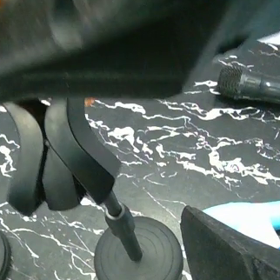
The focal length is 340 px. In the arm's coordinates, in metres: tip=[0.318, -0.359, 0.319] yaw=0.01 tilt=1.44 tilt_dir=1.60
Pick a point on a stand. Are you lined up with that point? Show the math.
Stand: pixel (137, 263)
Where the gripper would land if lowered straight down: (87, 213)
Offset right in the picture ≈ 0.015 m
Offset up in the picture ≈ 0.063 m (measured parallel to the ground, though from here the point appears below the landing spot)
Picture right, in the arm's axes = (cos(yaw), sin(yaw)) = (cos(0.01), sin(0.01)) = (1.000, 0.010)
Picture up, in the arm's axes = (-sin(yaw), cos(yaw)) = (-0.010, 1.000)
Move = offset right · picture right + offset up · picture up = 0.015 · (1.000, 0.010) + 0.063 · (-0.010, 1.000) = (0.014, 0.063) m
Goal = tip + move = (0.318, -0.359) + (0.014, 0.063) = (0.332, -0.296) m
Length of the move = √(0.014² + 0.063²) = 0.065 m
Lined up (within 0.02 m)? 0.065 ≥ 0.02, so no
